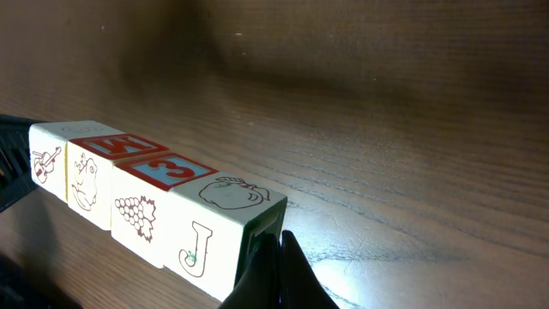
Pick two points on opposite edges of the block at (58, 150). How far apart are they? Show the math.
Physical size ~ 3.6 cm
Endpoints: (34, 181), (83, 121)
Size in pixels = sqrt((83 - 34)**2 + (181 - 121)**2) = 77 px
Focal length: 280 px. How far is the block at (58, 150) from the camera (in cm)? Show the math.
Depth = focal length * physical size / size in pixels = 280 * 3.6 / 77 = 13.1 cm
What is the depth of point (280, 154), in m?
0.218
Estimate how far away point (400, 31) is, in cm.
18.1
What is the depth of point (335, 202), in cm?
20.1
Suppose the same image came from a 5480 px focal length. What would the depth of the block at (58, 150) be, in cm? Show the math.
Depth = focal length * physical size / size in pixels = 5480 * 3.6 / 77 = 256.2 cm
